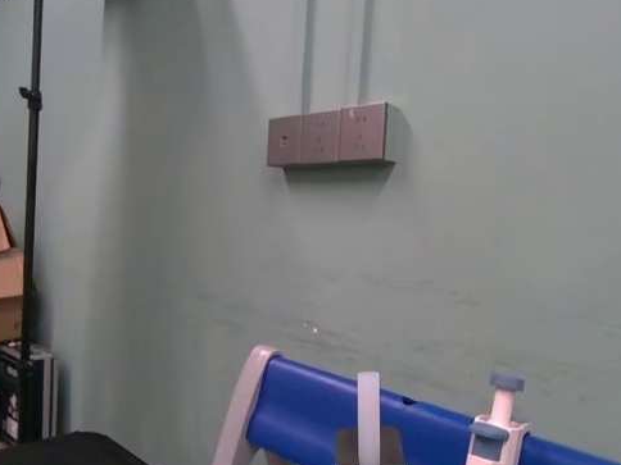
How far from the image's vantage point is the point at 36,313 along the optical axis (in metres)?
1.800

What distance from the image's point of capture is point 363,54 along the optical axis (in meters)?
0.836

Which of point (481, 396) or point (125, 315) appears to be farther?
point (125, 315)

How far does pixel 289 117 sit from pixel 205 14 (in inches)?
16.29

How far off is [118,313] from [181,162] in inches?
19.01

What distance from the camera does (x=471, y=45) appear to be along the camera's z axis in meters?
0.708

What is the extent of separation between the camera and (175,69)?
1222 millimetres

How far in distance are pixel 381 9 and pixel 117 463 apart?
0.807 meters

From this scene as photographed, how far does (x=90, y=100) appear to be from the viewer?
153.2 centimetres

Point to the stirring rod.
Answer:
(368, 428)

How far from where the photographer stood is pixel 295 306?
92.0cm

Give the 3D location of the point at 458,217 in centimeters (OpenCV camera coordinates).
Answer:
(21.0, -2.1, 70.7)

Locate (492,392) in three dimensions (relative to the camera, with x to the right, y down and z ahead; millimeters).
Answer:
(246, 217, 658)

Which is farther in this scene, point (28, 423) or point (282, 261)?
point (28, 423)

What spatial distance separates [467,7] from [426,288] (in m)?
0.403

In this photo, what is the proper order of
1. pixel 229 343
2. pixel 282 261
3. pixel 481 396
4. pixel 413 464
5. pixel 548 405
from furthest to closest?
pixel 229 343
pixel 282 261
pixel 481 396
pixel 548 405
pixel 413 464

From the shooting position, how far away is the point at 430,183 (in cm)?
74.0

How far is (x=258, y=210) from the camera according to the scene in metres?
1.000
